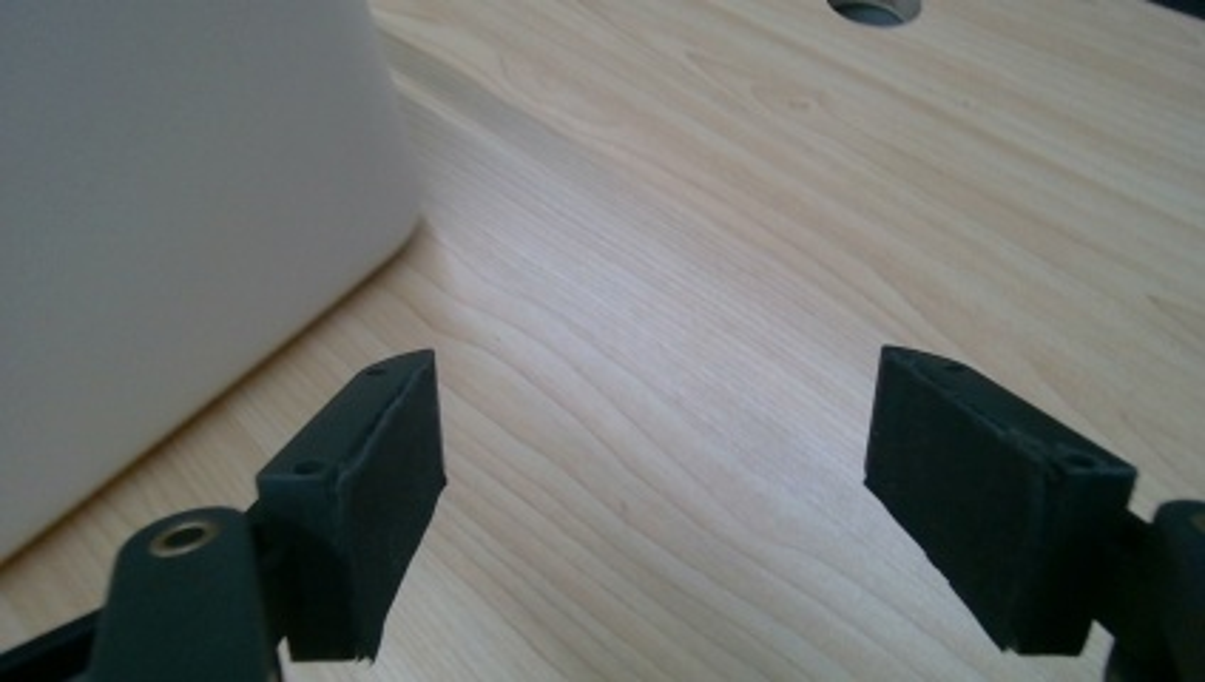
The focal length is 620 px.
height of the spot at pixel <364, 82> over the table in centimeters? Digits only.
8.0

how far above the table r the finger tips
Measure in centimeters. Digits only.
9.6

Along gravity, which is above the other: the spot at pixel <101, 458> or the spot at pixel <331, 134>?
spot at pixel <331, 134>

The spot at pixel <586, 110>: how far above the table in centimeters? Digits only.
0.0

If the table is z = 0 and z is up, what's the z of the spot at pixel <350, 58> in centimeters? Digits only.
8.9

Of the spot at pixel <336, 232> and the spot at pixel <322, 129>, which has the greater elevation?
spot at pixel <322, 129>

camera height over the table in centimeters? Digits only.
19.7

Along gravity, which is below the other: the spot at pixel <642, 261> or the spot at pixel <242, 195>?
spot at pixel <642, 261>

